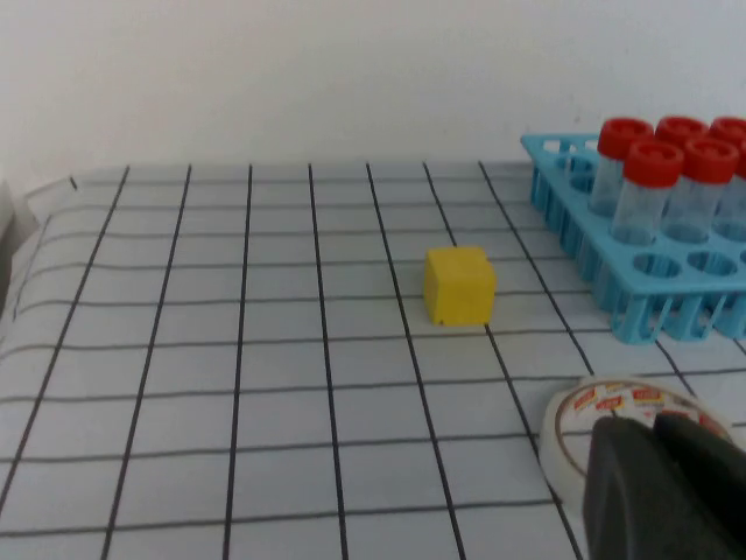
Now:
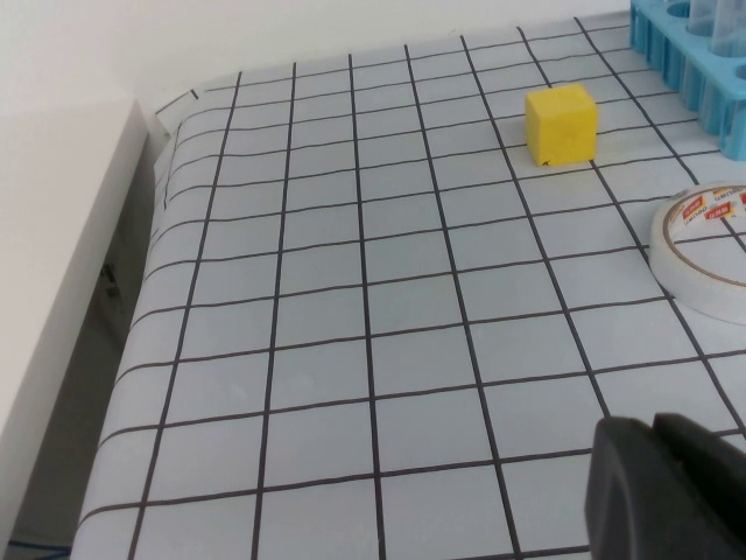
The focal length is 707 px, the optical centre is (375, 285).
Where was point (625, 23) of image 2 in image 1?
[527, 176]
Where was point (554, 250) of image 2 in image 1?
[442, 429]
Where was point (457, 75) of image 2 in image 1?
[359, 206]
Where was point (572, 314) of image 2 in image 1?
[457, 512]
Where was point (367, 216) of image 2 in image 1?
[246, 362]
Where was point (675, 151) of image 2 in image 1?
[568, 325]
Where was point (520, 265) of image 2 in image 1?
[406, 444]
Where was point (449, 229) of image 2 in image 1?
[334, 389]
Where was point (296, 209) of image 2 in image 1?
[167, 343]
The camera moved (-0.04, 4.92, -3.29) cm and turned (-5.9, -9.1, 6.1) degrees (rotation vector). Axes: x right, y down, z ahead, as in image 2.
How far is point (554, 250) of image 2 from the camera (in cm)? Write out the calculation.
Same point in image 1: (442, 429)
Lens distortion: small
With the camera's turn undone = (442, 429) rotated by (5.9, 9.1, -6.1) degrees = (567, 344)
Parallax in y = 344 − 250 = 94 px
Pixels from centre = 344 − 285 = 59 px
Depth = (focal length × move down − pixels from centre × move ahead) / parallax = (707 × 4.92 − 59 × (-3.29)) / 94 = (3478.44 − (-194.11)) / 94 = 3672.55 / 94 = 39.1 cm
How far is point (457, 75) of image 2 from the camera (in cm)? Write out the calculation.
Same point in image 1: (359, 206)
Lens distortion: small
With the camera's turn undone = (359, 206) rotated by (5.9, 9.1, -6.1) degrees = (460, 126)
Parallax in y = 126 − 75 = 51 px
Pixels from centre = 126 − 285 = -159 px
Depth = (focal length × move down − pixels from centre × move ahead) / parallax = (707 × 4.92 − (-159) × (-3.29)) / 51 = (3478.44 − 523.11) / 51 = 2955.33 / 51 = 57.9 cm
